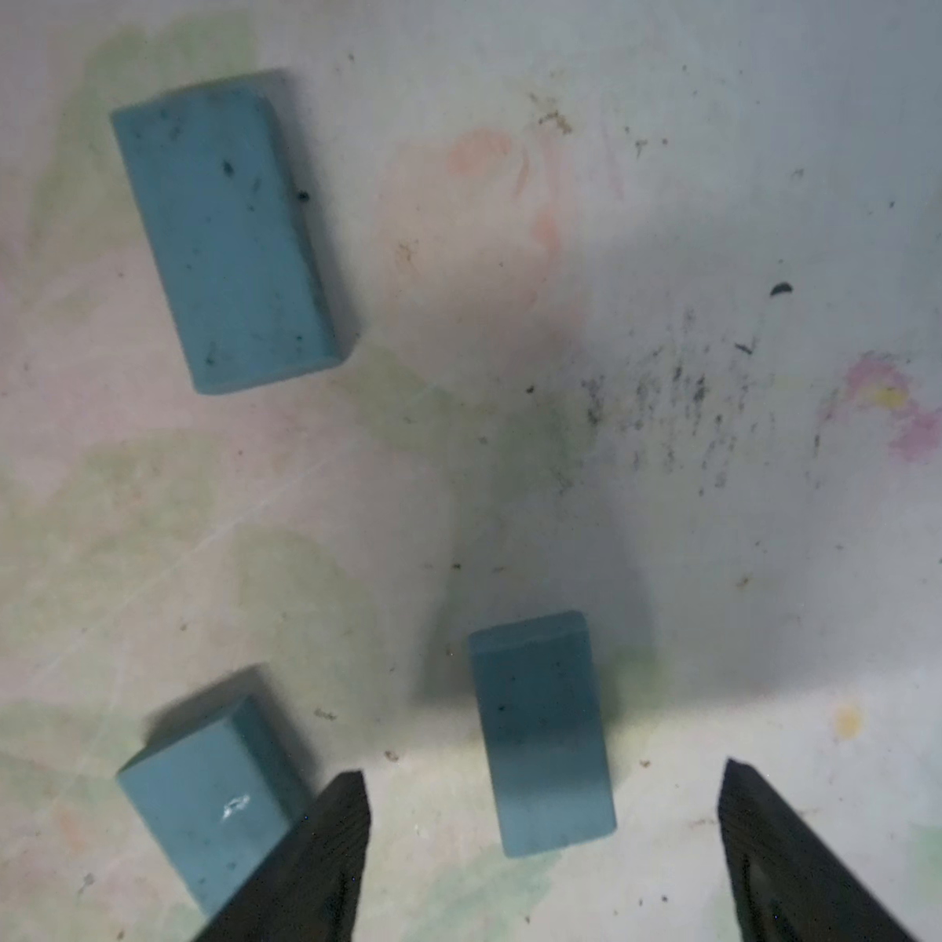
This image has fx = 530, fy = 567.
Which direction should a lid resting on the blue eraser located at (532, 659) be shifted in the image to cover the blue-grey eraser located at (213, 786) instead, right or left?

left

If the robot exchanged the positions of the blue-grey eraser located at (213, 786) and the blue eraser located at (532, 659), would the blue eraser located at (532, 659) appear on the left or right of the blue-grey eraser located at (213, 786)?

left

